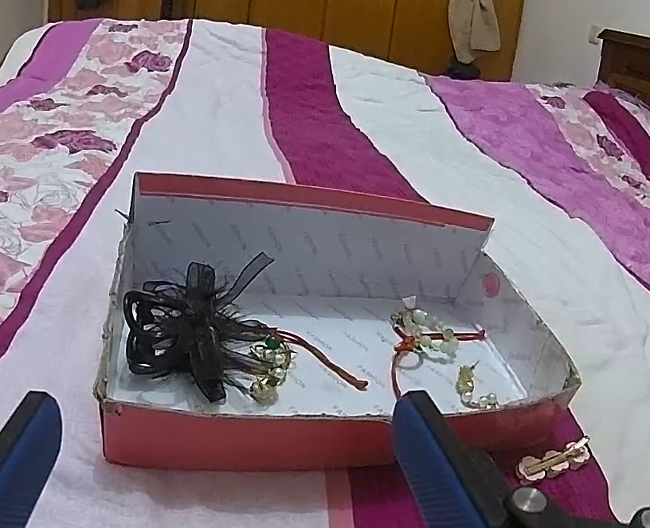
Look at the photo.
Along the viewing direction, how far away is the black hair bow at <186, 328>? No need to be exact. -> Somewhere near 10 inches.
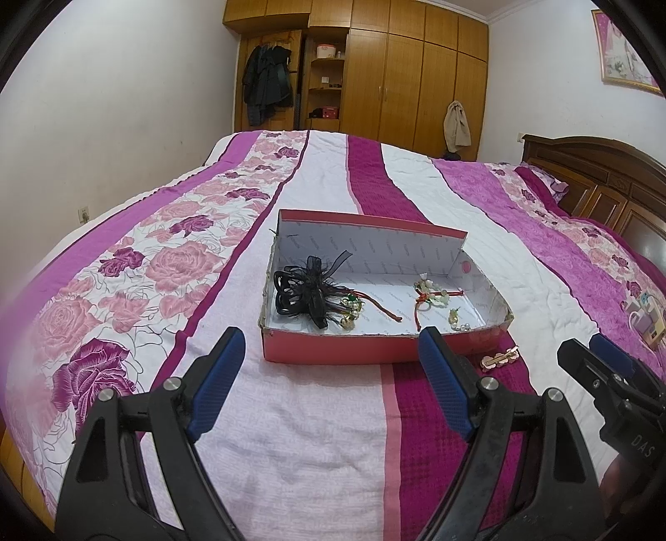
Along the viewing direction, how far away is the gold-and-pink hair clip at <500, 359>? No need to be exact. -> Somewhere near 9 inches.
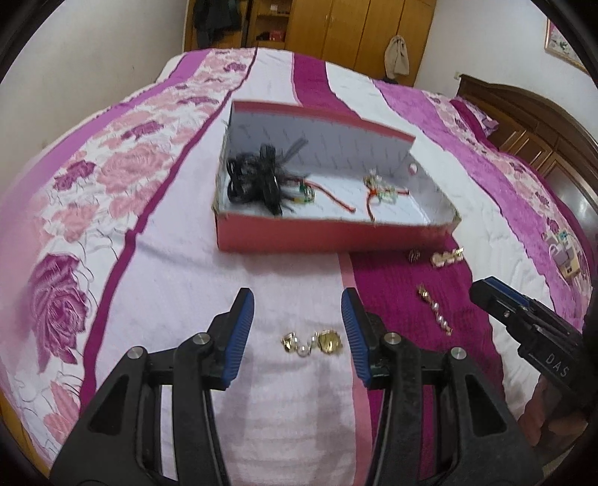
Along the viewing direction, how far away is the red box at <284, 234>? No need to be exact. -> Somewhere near 7 inches.
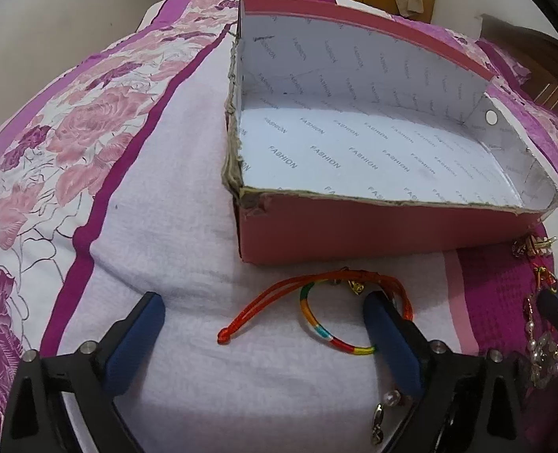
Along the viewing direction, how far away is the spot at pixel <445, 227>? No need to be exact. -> Somewhere near 3 inches.
